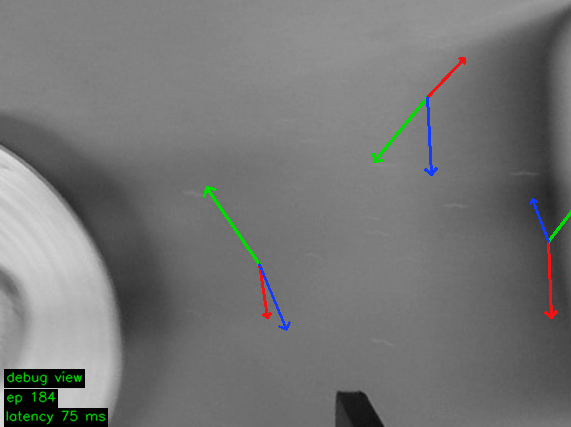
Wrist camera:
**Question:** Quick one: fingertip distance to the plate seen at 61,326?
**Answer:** 24.7 cm

